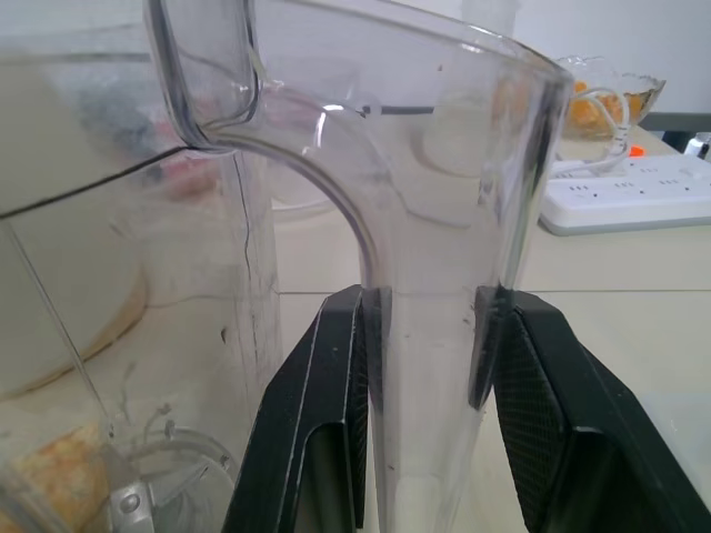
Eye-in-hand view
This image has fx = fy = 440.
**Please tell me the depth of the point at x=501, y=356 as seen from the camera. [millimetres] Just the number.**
80

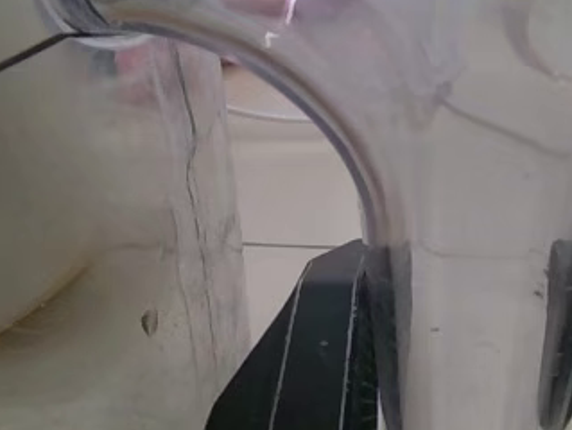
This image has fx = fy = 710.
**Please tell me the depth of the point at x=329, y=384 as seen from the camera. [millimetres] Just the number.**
65

